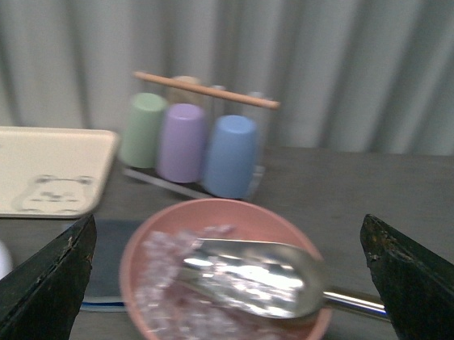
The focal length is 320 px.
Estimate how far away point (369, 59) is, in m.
0.66
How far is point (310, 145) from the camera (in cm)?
75.1
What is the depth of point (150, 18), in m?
0.59
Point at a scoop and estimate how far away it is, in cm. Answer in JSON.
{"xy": [271, 279], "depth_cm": 31.3}
